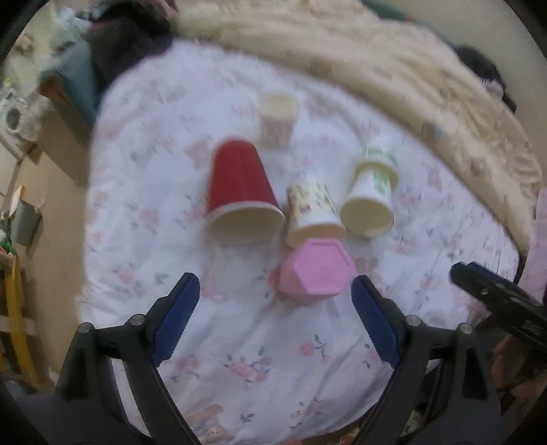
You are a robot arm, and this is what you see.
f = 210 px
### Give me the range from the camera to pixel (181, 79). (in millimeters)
Roughly 386 mm.

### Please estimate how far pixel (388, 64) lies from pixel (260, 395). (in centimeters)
It comes to 72.5 cm.

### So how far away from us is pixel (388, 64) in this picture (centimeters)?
Estimated at 38.8 cm.

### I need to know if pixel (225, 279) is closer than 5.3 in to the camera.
No.

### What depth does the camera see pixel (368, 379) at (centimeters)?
It's 18.4 cm away.

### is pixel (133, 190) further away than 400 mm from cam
No.

